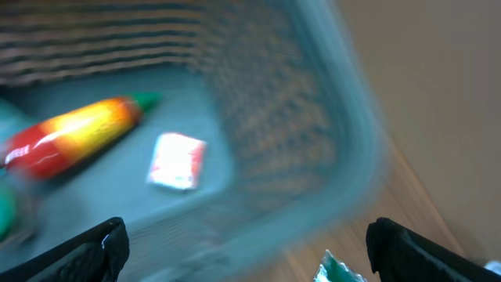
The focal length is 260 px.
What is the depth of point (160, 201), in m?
0.360
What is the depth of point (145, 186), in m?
0.360
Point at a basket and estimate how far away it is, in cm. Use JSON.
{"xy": [246, 61], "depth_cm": 29.7}
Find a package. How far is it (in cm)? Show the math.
Pixel: (178, 153)
Edge pixels: (170, 186), (182, 134)
Size in the image = √((182 - 170)² + (186 - 134)²) = 53 px
Actual size ≈ 8.0 cm
Depth = focal length × actual size / size in the image = 260 × 8.0 / 53 = 39.2 cm
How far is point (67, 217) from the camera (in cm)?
31.9
